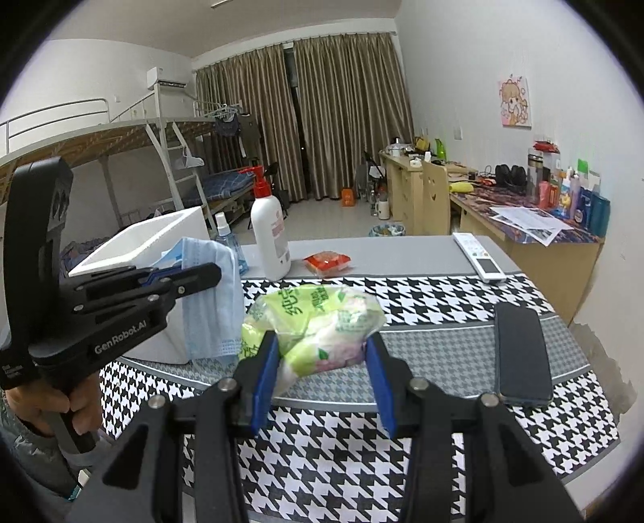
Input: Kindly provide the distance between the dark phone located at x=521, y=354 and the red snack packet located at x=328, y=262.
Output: 32.8 cm
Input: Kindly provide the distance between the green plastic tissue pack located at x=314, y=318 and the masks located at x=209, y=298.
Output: 9.6 cm
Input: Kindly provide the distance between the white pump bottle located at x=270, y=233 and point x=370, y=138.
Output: 357.9 cm
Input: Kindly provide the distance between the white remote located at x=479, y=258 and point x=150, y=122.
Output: 227.1 cm
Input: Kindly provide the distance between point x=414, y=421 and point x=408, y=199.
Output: 195.5 cm
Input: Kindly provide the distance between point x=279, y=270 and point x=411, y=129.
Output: 367.7 cm
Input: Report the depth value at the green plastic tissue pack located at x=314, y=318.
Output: 11.7 cm
